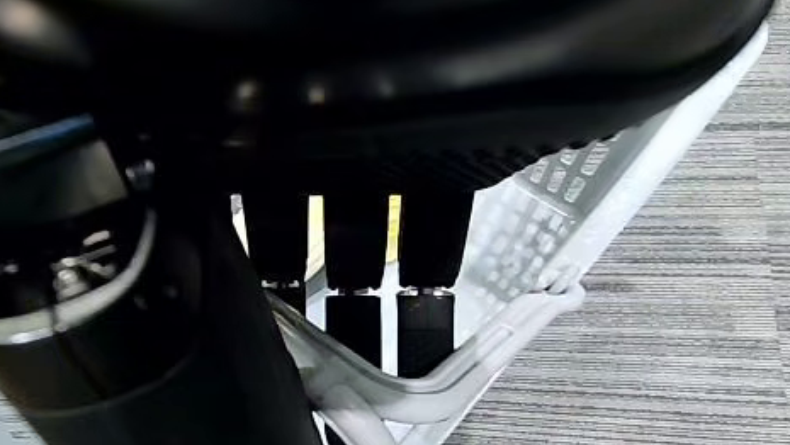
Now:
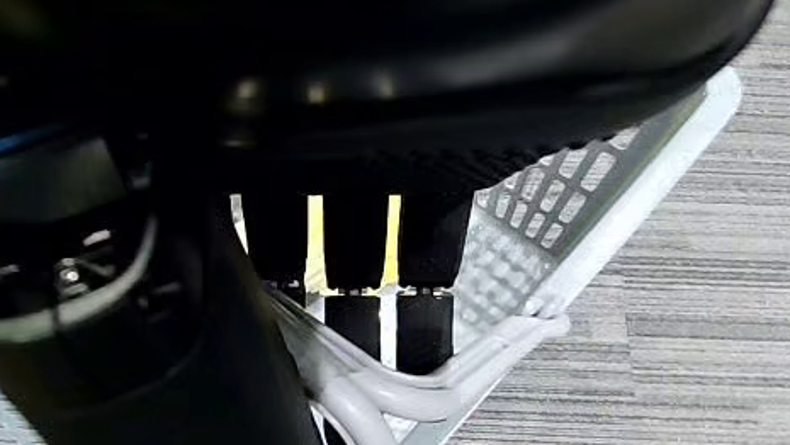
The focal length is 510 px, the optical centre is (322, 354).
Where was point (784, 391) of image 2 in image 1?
out of view
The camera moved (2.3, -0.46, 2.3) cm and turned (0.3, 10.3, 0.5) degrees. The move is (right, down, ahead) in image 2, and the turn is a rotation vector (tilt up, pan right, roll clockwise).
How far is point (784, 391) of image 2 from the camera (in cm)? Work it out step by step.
Match in image 1: out of view, so can't triangulate
Depth by eye ≈ 60.3 cm
